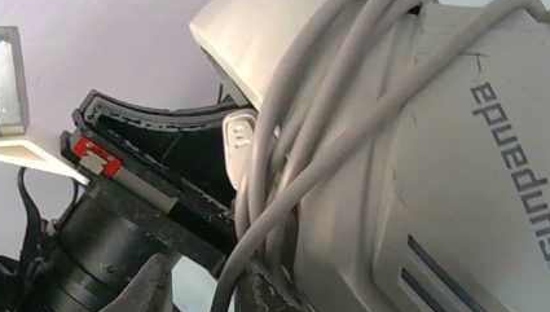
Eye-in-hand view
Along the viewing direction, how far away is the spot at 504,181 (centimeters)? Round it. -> 11 centimeters
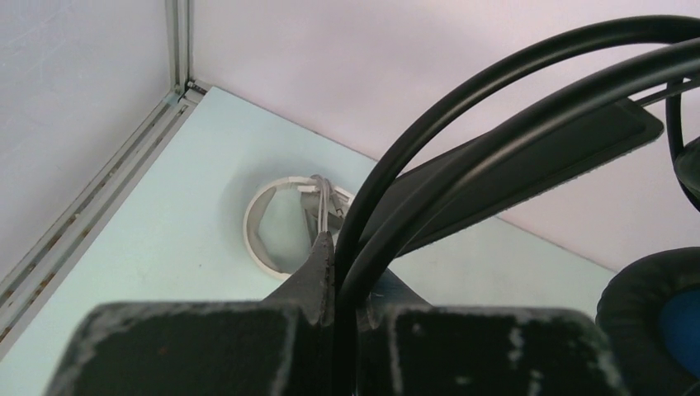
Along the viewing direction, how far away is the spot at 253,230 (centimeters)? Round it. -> 54 centimeters
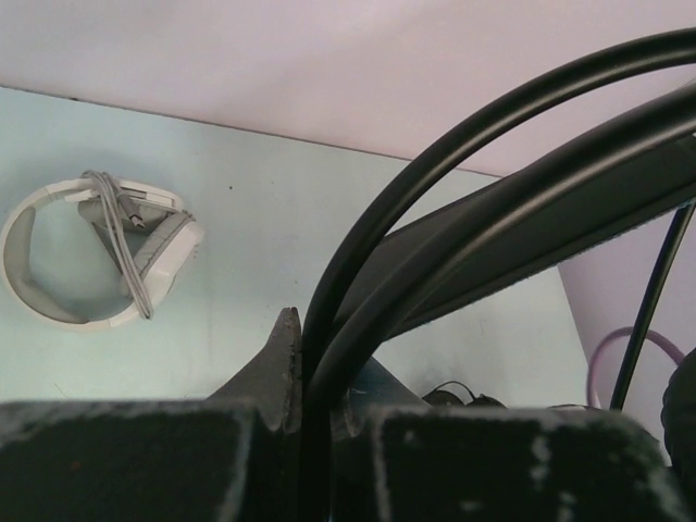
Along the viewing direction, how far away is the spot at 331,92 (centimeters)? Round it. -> 69 centimeters
